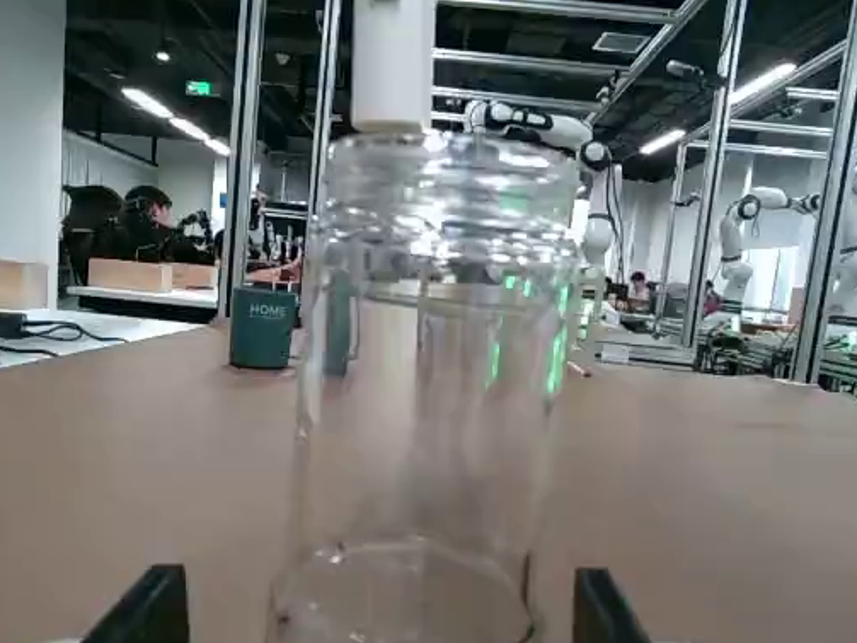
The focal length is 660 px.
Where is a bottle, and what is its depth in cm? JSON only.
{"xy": [442, 265], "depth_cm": 12.4}
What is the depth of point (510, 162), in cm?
12.4
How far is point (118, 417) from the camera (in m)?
0.537
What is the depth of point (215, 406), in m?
0.607
